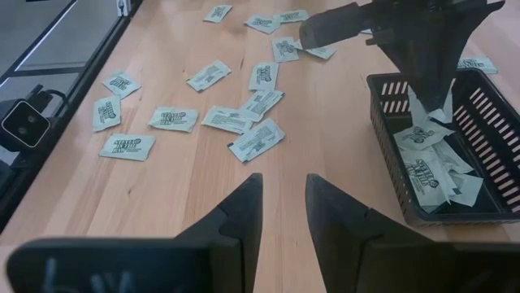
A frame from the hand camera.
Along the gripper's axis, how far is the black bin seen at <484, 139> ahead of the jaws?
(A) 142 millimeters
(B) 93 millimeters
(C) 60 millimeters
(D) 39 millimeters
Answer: A
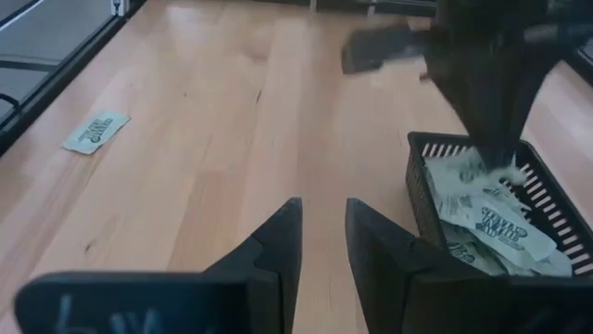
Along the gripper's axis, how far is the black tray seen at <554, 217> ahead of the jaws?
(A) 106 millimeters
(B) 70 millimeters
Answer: A
